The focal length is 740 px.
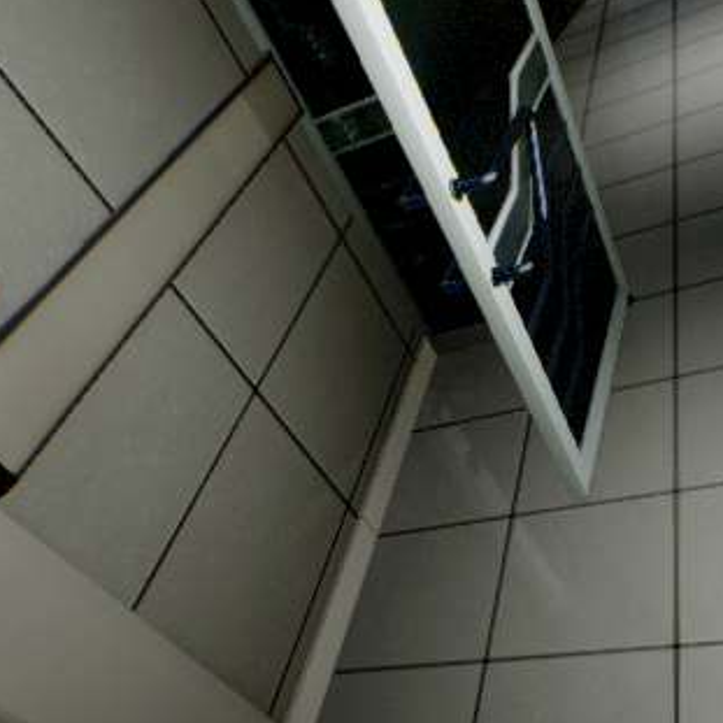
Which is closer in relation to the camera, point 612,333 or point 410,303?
point 612,333

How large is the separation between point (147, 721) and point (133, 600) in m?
0.25

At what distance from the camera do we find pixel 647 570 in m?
1.77

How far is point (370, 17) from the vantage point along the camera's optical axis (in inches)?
59.2

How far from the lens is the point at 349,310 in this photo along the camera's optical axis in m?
2.68

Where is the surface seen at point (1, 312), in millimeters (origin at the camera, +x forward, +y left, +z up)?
(1606, 652, 65)

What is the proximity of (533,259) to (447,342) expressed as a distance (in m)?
1.36

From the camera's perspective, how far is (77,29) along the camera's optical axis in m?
1.99

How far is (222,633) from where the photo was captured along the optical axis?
70.9 inches

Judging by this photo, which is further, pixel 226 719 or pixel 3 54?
pixel 3 54

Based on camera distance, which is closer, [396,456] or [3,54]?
[3,54]

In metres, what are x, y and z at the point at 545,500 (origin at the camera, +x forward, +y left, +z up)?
(2.16, -0.56, -0.42)

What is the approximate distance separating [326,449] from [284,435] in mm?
193

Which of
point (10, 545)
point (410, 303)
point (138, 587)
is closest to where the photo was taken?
point (10, 545)

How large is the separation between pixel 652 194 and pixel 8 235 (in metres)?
2.59

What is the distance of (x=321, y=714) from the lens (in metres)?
1.95

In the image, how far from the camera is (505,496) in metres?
2.26

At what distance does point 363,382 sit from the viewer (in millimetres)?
2636

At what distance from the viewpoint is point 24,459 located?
4.87 feet

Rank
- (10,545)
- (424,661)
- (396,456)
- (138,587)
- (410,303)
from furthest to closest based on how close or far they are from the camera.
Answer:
(410,303), (396,456), (424,661), (138,587), (10,545)

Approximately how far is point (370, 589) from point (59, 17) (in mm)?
1583

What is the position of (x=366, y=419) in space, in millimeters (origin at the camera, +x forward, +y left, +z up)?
(2589, -29, -214)

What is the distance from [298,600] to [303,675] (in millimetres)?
203
